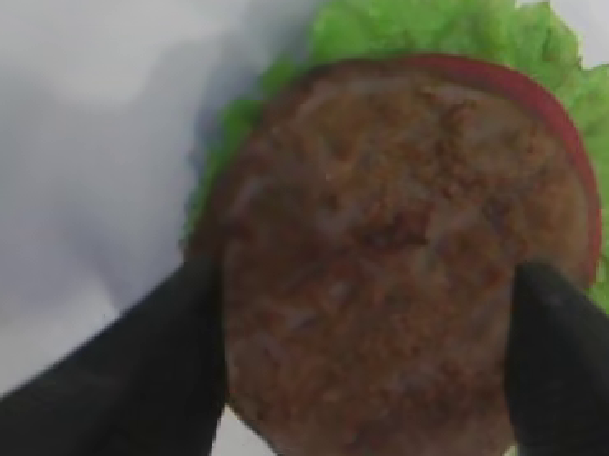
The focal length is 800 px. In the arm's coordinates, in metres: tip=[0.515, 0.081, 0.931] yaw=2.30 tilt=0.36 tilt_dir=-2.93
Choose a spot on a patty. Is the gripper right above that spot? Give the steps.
Patty: at (410, 283)
Spot straight below the gripper: (340, 323)
Offset right in the image ≈ 0.014 m
Offset up in the image ≈ 0.006 m
Image right, in the arm's axes = (cos(yaw), sin(yaw)) = (cos(2.30), sin(2.30)) = (-0.666, 0.746)
Image up, in the arm's axes = (-sin(yaw), cos(yaw)) = (-0.746, -0.666)
Move = offset right × image right + offset up × image up = 0.014 × (-0.666, 0.746) + 0.006 × (-0.746, -0.666) = (-0.014, 0.006) m
Target = tip + move = (0.515, 0.081) + (-0.014, 0.006) = (0.501, 0.087) m
Distance to move = √((-0.014)² + 0.006²) = 0.015 m
Lined up (within 0.02 m)? 0.015 < 0.02, so yes
